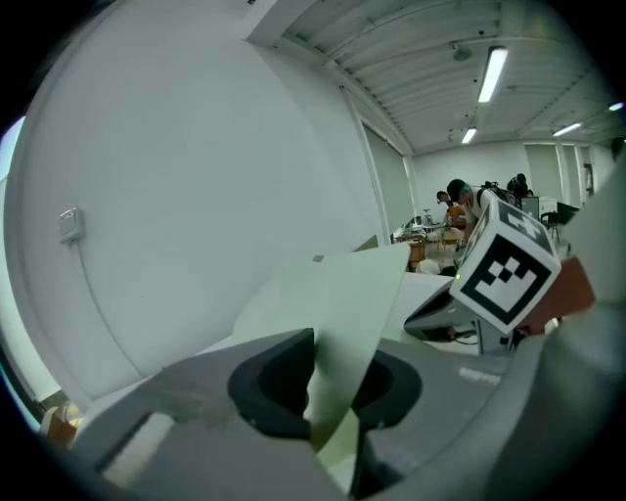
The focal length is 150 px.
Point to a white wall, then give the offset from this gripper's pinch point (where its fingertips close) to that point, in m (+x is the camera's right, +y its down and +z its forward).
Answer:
[195,148], offset (-0.440, -0.436, 0.256)

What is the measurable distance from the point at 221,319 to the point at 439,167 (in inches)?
199.71

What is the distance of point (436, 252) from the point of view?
2.52m

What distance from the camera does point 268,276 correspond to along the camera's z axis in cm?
58.1

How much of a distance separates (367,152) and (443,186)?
344.4cm

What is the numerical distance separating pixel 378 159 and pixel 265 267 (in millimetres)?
2361

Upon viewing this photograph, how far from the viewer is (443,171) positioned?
2.87 metres

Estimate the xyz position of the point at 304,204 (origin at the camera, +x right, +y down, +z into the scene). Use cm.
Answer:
(-6.1, -25.6, 72.2)

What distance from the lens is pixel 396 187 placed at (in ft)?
8.23

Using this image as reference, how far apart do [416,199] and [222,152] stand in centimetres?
468.5

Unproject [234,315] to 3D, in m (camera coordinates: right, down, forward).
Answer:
(-0.300, 0.220, 0.476)

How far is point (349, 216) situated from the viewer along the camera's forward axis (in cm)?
100.6

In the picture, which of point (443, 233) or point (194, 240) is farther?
point (443, 233)

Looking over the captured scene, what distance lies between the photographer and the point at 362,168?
119.3 cm

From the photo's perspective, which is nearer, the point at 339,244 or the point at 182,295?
the point at 182,295

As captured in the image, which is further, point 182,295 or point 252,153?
point 252,153

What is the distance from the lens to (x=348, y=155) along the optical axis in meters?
1.04

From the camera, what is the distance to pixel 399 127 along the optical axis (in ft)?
7.51
